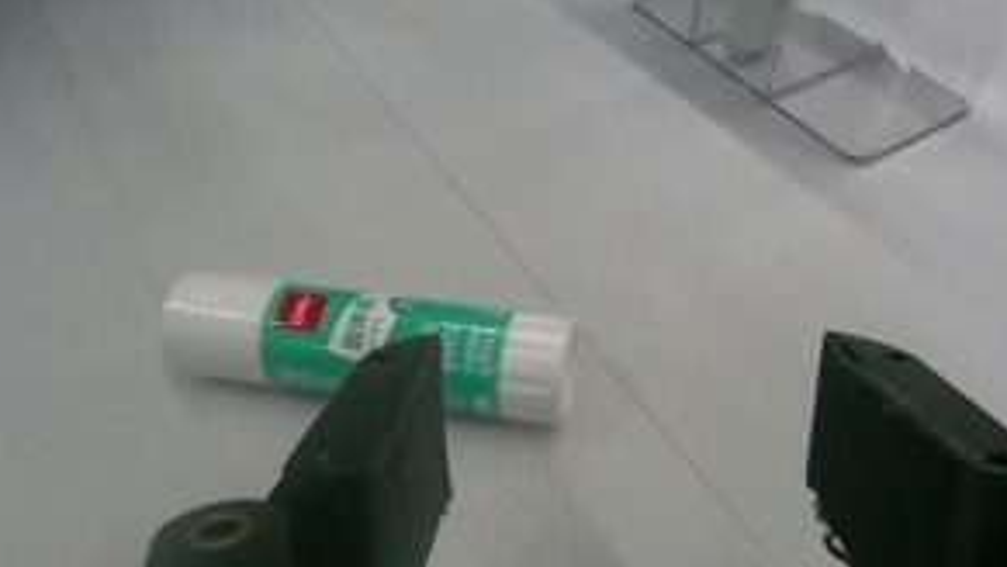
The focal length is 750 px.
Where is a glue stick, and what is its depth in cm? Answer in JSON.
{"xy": [261, 330], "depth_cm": 17.0}
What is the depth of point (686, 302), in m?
0.204
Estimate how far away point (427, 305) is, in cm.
17.1
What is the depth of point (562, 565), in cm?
15.9
